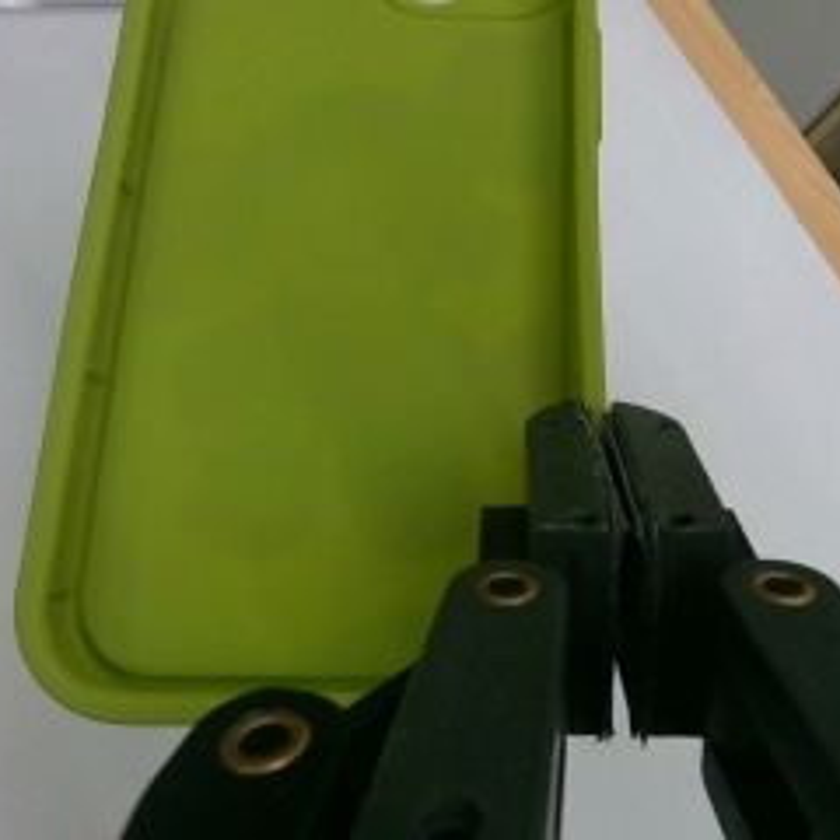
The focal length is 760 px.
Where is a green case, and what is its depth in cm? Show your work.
Location: (334, 299)
Edge pixels: (61, 360), (600, 360)
Size in the image = 600 - 61 = 539 px
Actual size: about 7.0 cm
Distance from the camera = focal length * actual size / size in the image = 760 * 7.0 / 539 = 9.9 cm
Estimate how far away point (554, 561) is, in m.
0.073
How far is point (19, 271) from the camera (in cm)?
21.6
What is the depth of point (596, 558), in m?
0.073
